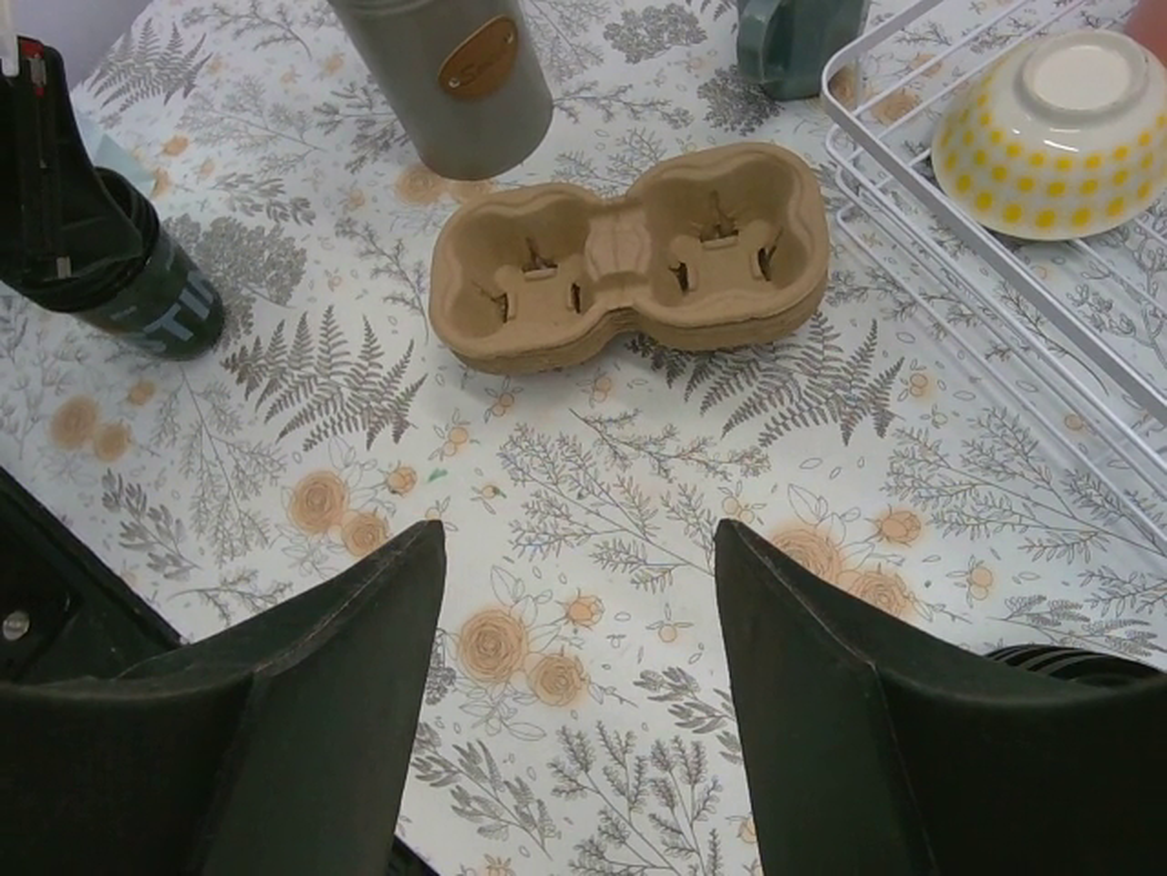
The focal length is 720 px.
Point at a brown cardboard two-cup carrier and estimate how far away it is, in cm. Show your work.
Position in the image: (629, 256)
Endpoints: (429, 294), (827, 231)
Apparent span = √((827 − 429)² + (294 − 231)²) = 403 px
Real span ≈ 21.4 cm
Distance from the camera = focal length × real span ÷ apparent span = 720 × 21.4 ÷ 403 = 38.2 cm
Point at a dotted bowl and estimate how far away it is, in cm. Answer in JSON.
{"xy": [1067, 110], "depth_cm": 34.8}
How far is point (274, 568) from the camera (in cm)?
44.1
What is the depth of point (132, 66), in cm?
62.7
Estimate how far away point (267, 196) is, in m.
0.542
